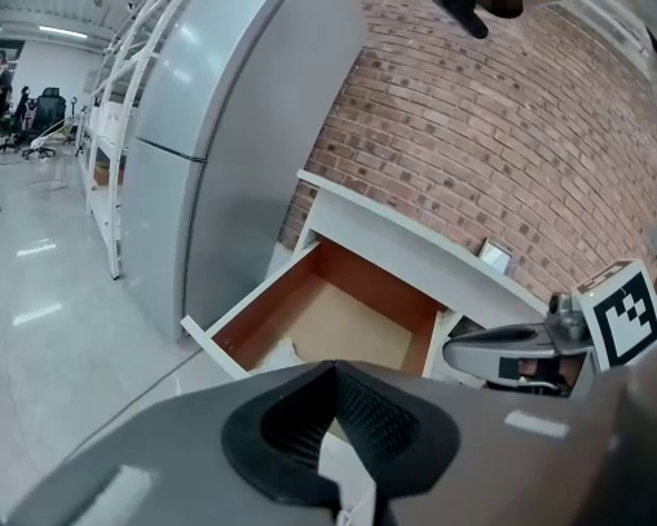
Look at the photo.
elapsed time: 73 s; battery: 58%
Please verify whether the lens is less than 140 mm from the surface at (423, 353). Yes or no?
no
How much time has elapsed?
73 s
Give me the range from the camera to the surface at (441, 180). Use mm.
The distance from the camera to the surface at (441, 180) is 703 mm.
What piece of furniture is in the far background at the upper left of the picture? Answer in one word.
Chair
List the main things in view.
Fridge, open drawer, white shelving, brick wall, office chair, black-and-white marker, gripper
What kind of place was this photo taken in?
It is an indoor room with a shiny pale floor and a brick-patterned wall.
How far from the camera would you say the tall grey fridge at (237, 109) is (mm)?
The estimated depth of the tall grey fridge at (237, 109) from the camera is 405 mm.
Can you tell if the surface at (422, 219) is closer to the camera than the drawer at (264, 310)? Yes or no?
no
